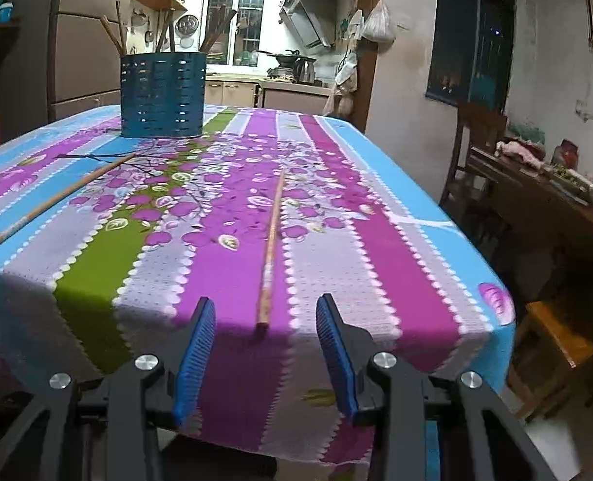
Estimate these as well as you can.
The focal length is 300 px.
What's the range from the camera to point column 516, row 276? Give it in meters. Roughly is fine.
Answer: 1.29 meters
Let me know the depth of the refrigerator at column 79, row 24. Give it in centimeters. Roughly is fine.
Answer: 67 centimeters
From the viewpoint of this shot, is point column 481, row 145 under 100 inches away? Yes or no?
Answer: Yes
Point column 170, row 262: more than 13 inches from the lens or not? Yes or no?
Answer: No
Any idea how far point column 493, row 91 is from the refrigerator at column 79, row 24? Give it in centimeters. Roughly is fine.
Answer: 251 centimeters
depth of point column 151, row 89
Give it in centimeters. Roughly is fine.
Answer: 38 centimeters
